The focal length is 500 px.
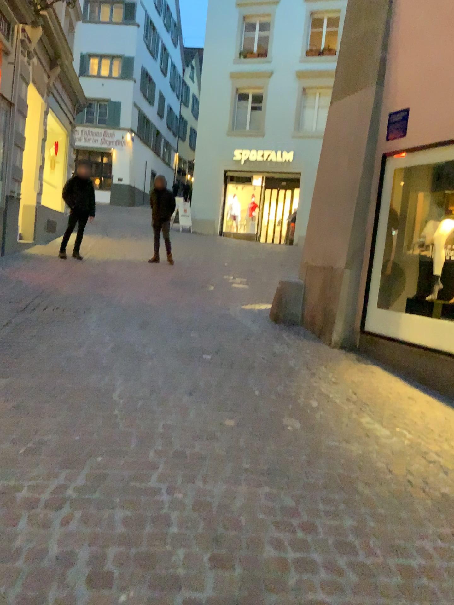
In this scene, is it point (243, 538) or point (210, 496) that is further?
point (210, 496)

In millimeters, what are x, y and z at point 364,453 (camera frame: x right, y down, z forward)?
(820, 939, 2977)

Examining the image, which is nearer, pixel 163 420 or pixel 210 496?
pixel 210 496

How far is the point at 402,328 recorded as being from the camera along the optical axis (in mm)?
4641

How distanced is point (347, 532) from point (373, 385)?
2.26 meters

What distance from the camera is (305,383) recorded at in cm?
407

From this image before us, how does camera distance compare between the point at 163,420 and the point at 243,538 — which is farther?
the point at 163,420

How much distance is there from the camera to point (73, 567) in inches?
66.7

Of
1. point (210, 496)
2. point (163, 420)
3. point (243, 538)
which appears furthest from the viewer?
point (163, 420)

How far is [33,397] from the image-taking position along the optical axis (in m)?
3.05

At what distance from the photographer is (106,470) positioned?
2.33m

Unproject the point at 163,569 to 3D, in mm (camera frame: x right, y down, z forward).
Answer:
(-219, 953, 1743)

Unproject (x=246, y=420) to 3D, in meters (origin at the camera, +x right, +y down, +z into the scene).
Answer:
(0.12, 0.79, 3.17)

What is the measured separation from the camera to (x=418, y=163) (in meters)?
4.62

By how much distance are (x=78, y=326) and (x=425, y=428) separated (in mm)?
3140

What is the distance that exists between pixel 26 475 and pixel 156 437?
727 millimetres

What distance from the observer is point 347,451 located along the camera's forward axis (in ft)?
9.73

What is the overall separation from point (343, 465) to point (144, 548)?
1337 mm

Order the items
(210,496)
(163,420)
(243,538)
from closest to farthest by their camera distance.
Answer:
1. (243,538)
2. (210,496)
3. (163,420)

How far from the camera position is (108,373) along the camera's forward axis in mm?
3623

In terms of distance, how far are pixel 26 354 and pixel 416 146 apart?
150 inches

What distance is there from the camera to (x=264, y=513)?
86.6 inches

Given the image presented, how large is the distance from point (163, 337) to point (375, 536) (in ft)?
9.60
